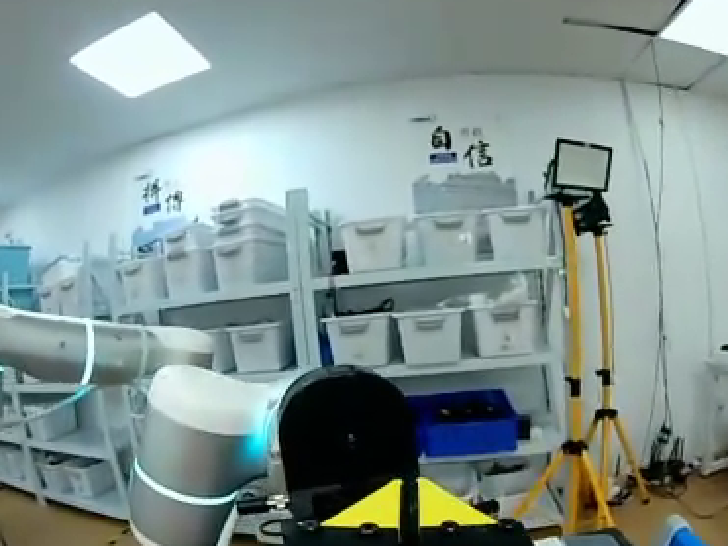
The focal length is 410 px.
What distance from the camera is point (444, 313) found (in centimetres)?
166.3

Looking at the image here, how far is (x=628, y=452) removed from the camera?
1648 millimetres

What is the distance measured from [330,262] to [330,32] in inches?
48.23

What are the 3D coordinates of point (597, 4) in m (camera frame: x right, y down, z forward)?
(1.086, -1.413, 1.517)

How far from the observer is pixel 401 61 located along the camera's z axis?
225.2cm

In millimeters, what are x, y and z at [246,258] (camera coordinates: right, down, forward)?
(-570, -82, 1955)

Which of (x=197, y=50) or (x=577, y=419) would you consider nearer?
(x=577, y=419)

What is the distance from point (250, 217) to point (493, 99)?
5.265ft

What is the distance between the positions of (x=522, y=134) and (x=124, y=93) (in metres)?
2.398

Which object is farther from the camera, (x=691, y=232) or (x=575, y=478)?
(x=691, y=232)

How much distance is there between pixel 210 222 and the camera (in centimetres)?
256.0

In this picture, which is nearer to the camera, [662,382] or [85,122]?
[662,382]

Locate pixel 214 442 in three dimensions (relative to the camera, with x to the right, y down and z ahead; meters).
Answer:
(-0.118, 0.125, 0.285)

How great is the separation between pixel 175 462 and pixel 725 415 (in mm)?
3041

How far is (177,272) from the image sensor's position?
6.669 feet

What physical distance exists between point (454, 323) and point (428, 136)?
1.257m

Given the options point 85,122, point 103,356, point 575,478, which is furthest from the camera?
point 85,122

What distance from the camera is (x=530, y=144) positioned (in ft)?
7.479

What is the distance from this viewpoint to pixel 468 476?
6.142ft

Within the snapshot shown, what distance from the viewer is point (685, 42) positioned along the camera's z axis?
1.598 metres

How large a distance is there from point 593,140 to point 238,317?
243.7cm

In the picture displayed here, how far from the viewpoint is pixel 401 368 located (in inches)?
69.17

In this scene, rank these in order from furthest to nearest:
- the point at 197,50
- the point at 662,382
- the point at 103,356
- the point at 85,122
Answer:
the point at 85,122 → the point at 662,382 → the point at 197,50 → the point at 103,356
